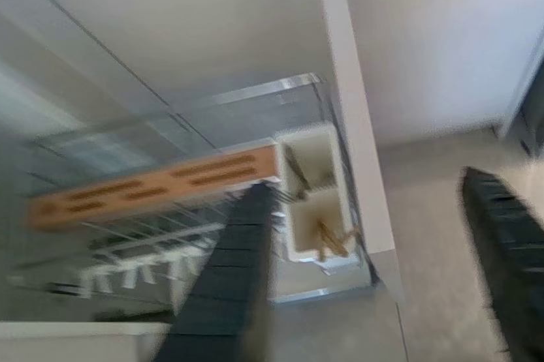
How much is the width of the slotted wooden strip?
Roughly 0.051 m

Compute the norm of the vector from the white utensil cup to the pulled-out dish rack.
Roughly 0.236 m

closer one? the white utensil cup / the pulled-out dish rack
The white utensil cup

